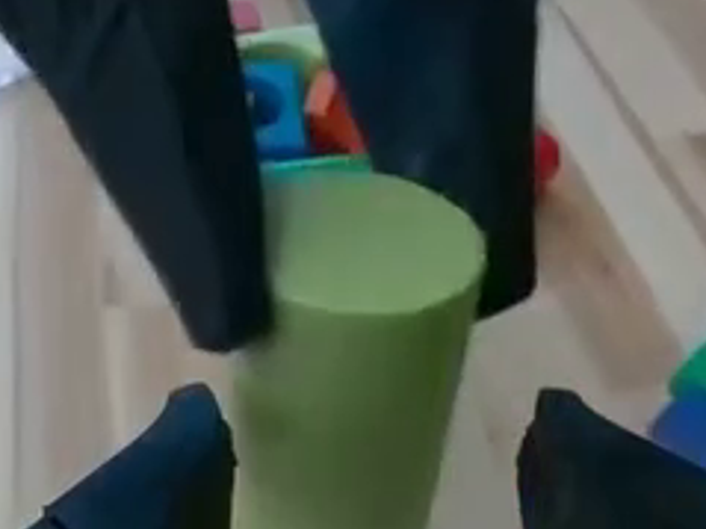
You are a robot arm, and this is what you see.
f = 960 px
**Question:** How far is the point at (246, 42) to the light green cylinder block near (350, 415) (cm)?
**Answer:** 37

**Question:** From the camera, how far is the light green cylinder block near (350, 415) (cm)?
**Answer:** 10

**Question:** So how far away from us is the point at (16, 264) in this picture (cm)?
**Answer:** 39

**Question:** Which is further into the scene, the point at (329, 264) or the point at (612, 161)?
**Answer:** point at (612, 161)

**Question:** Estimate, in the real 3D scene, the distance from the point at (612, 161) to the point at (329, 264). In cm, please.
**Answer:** 38

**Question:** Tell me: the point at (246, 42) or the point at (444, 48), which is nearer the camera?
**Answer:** point at (444, 48)

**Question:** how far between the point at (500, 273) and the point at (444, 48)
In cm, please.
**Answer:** 3

